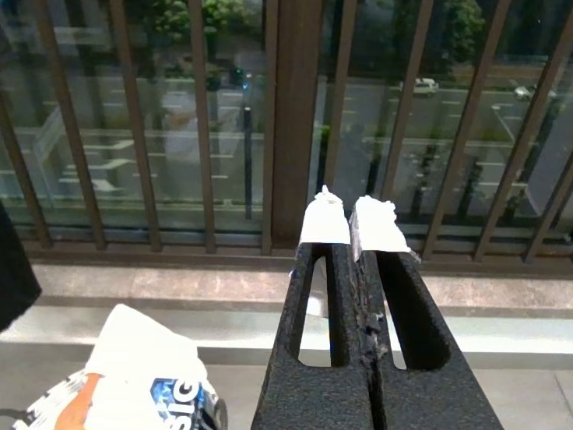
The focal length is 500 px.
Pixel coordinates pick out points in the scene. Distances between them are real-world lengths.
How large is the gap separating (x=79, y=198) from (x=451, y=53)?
806 mm

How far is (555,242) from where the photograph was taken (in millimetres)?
1160

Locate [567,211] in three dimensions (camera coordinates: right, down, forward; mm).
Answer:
(640, -8, 1122)

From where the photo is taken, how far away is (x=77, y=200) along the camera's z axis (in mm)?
1112

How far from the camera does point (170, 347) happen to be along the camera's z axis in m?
0.940

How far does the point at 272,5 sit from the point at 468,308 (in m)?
0.745

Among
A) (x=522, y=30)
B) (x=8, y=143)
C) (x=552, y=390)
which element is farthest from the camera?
(x=552, y=390)

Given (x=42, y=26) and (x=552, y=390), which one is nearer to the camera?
(x=42, y=26)

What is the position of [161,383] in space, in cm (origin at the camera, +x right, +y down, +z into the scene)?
(-21.7, 29.5, 88.0)

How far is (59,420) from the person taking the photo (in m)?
0.832

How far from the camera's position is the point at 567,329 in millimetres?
1177

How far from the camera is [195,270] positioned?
1.164m

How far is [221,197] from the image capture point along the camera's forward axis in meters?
1.108

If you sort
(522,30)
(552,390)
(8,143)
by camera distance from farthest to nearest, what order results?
(552,390), (8,143), (522,30)

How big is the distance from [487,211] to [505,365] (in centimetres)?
43.4

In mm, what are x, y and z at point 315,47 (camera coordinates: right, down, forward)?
(51, -283, 861)

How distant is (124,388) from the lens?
872mm

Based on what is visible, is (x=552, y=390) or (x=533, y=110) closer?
(x=533, y=110)

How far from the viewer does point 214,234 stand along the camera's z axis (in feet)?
3.762

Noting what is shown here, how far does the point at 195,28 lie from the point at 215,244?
0.480 meters

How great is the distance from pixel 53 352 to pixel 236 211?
0.595 metres

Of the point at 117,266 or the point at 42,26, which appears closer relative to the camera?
the point at 42,26

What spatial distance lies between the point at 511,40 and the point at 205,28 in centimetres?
51.8
